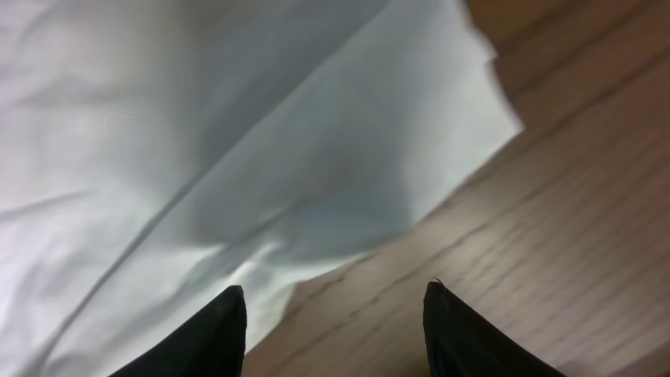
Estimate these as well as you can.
<question>Is the white fabric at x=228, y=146 left or right of the robot hand?</question>
<answer>That's left.</answer>
<question>After going 1.8cm forward, am I still short of the white fabric?</question>
<answer>Yes.</answer>
